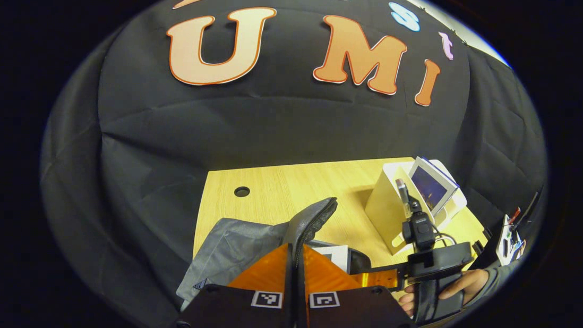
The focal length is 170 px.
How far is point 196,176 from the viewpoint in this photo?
0.630 meters

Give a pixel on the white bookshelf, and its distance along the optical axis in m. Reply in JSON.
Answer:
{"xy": [394, 209], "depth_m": 0.393}

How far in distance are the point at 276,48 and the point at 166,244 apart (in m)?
1.012

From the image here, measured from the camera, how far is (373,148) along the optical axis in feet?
2.506

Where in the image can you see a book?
(431, 186)

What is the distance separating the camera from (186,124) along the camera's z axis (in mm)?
494

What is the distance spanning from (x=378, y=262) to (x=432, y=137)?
93.0cm

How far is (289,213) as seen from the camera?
0.511 m

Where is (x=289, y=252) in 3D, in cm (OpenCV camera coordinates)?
(-0.2, 7.8, 11.5)

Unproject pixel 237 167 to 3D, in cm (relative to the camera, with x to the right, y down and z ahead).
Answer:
(-22.2, 1.2, 66.9)

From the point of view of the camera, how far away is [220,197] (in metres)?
0.548

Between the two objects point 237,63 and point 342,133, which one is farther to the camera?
point 342,133

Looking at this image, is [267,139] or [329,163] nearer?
[267,139]

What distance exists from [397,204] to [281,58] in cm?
57.7

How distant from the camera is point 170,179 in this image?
0.587 meters

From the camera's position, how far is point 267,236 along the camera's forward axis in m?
0.387

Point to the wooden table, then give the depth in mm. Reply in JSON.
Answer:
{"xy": [282, 186], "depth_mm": 619}

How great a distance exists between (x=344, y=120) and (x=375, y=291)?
25.85 inches

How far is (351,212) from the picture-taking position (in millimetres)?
528
